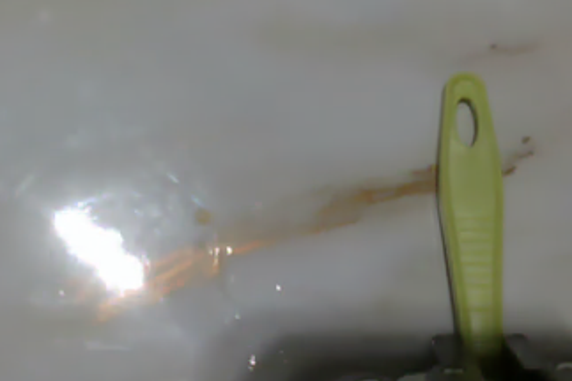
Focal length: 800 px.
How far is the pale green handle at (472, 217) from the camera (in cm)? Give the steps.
Physical size ≈ 1.6 cm
Edge pixels: (441, 217), (502, 217)
Size in the image = 502 - 441 = 61 px
Depth = focal length · physical size / size in the image = 800 · 1.6 / 61 = 21.0 cm
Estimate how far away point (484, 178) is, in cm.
21.7
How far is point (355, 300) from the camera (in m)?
0.212
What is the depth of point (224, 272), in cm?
20.7
